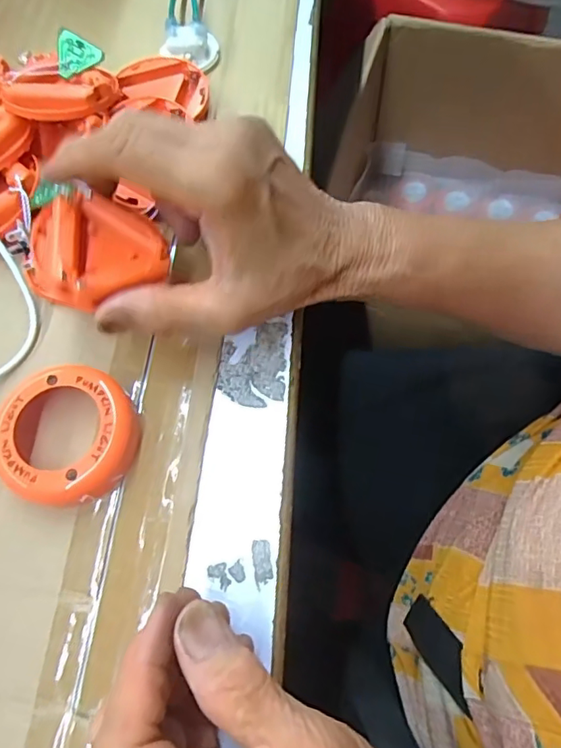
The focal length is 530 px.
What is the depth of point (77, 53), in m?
0.302
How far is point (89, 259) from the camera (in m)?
0.252
